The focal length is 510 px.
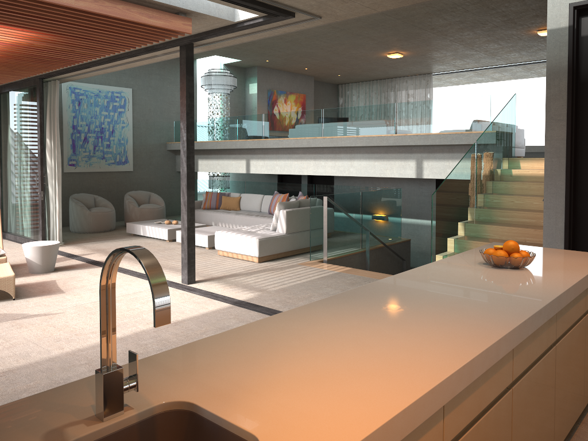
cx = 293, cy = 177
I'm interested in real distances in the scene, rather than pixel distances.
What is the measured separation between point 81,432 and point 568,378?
2.45 metres

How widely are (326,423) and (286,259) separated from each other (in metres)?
6.54

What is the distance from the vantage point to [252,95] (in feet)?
50.2

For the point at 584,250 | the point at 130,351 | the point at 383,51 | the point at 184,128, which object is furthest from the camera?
the point at 383,51

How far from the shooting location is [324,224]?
25.0ft

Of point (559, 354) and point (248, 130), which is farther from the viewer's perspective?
point (248, 130)

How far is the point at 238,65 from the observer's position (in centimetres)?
1509

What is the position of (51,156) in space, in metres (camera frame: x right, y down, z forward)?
(-4.36, -0.39, 9.13)

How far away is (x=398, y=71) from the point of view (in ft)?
52.8

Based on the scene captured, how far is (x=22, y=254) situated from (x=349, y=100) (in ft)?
41.8

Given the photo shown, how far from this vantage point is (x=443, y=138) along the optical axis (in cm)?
828

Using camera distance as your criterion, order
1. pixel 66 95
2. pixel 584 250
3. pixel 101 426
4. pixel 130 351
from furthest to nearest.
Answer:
pixel 66 95, pixel 584 250, pixel 130 351, pixel 101 426

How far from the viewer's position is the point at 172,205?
44.7 ft

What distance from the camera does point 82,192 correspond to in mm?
11776

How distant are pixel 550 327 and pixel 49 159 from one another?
882 centimetres

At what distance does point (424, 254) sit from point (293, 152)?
350 cm

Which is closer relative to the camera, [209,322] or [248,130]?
[209,322]

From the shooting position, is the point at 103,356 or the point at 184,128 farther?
the point at 184,128

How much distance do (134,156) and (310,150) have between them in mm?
4895

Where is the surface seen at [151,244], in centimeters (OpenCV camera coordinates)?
(-256, 120, 915)

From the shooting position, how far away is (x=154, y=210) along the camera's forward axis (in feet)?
37.4

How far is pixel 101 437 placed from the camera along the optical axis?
1225mm

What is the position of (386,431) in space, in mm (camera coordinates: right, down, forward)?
(229, 627, 1254)
